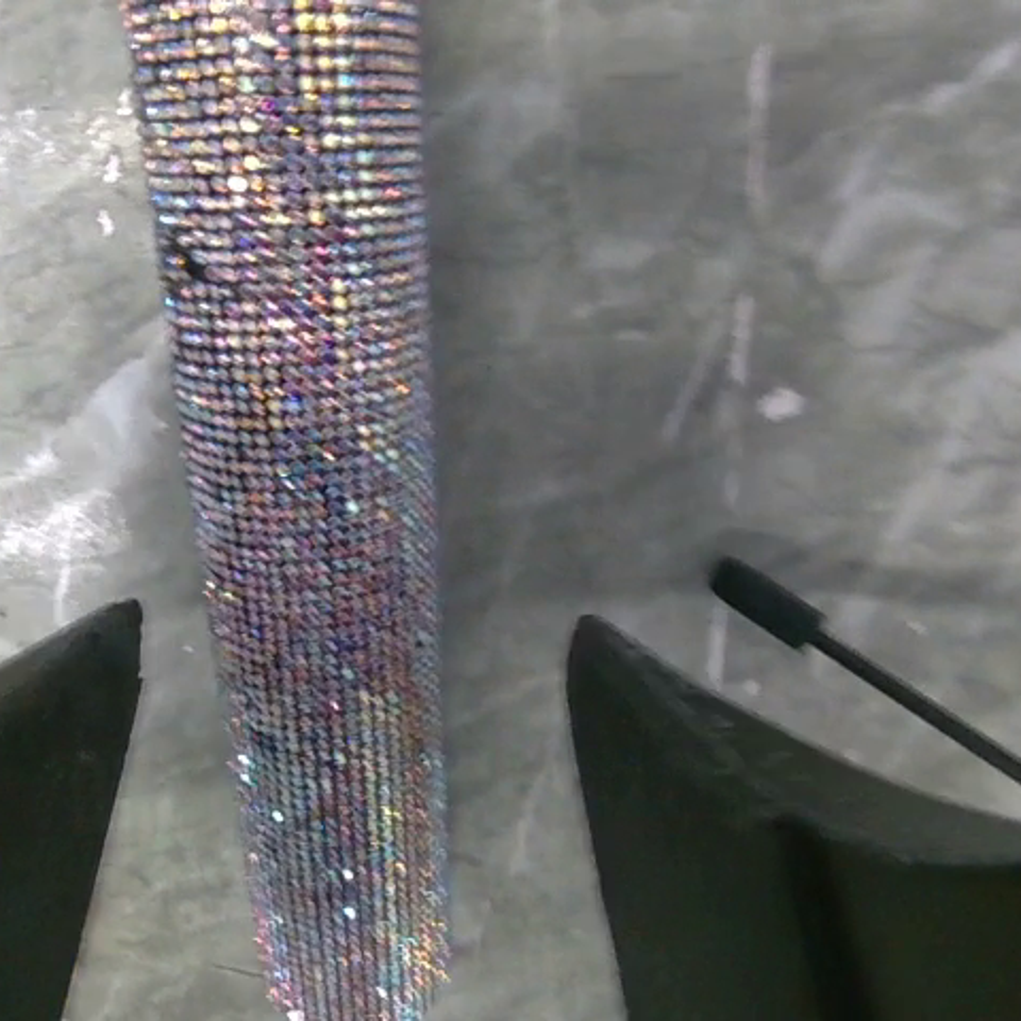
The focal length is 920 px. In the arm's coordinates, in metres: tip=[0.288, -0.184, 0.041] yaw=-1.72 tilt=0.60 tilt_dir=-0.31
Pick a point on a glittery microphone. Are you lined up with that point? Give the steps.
Glittery microphone: pixel (277, 79)
Where the gripper would land if lowered vertically: (353, 623)
Gap right in the image ≈ -0.011 m
Gap up in the image ≈ 0.078 m
Image right, in the arm's axes = (cos(yaw), sin(yaw)) = (cos(-1.72), sin(-1.72)) = (-0.149, -0.989)
Image up, in the arm's axes = (-sin(yaw), cos(yaw)) = (0.989, -0.149)
Move = gap right · image right + gap up · image up = -0.011 · (-0.149, -0.989) + 0.078 · (0.989, -0.149) = (0.079, -0.001) m
Goal = tip + move = (0.288, -0.184) + (0.079, -0.001) = (0.367, -0.185) m
Distance to move = √(0.079² + (-0.001)²) = 0.079 m
Lined up (within 0.02 m)? 0.079 ≥ 0.02, so no
